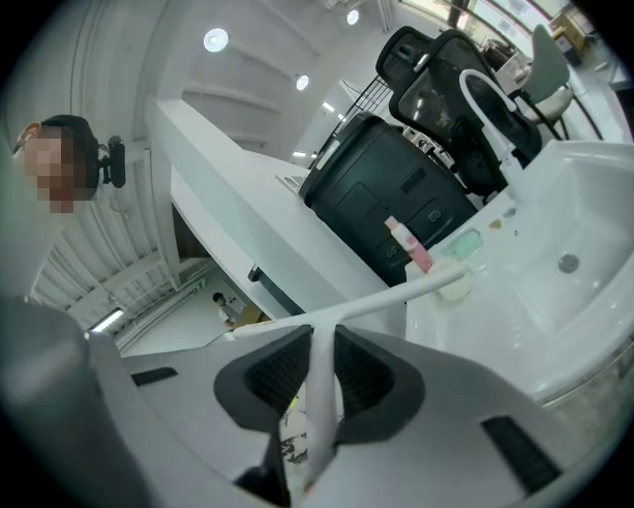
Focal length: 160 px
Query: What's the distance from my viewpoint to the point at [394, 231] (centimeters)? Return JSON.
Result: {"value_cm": 40.5}
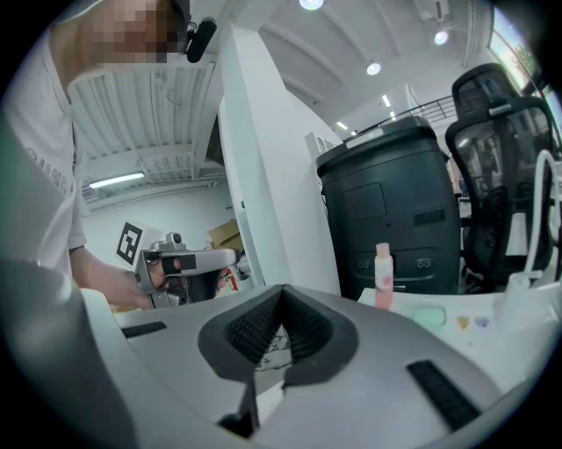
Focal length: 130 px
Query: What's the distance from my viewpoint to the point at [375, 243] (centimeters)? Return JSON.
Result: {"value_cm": 42.9}
